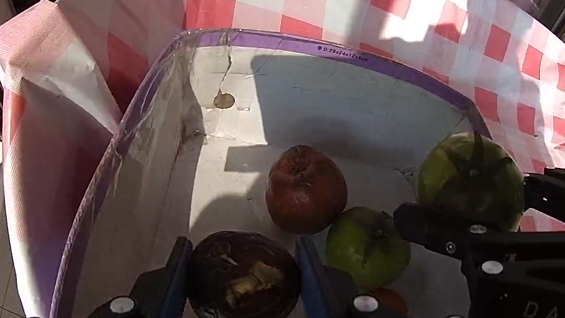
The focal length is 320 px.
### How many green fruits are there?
Two

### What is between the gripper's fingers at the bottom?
A dark purple-brown round fruit or vegetable is between the gripper's fingers.

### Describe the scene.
A white container with a purple rim holds several round fruits or vegetables in green, reddish-brown and dark purple-brown. It sits against a red and white checkered cloth, with sunlight and shadows across it. Black gripper parts are visible along the bottom and right side.

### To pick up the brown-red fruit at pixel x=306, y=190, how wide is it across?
~6.1 cm

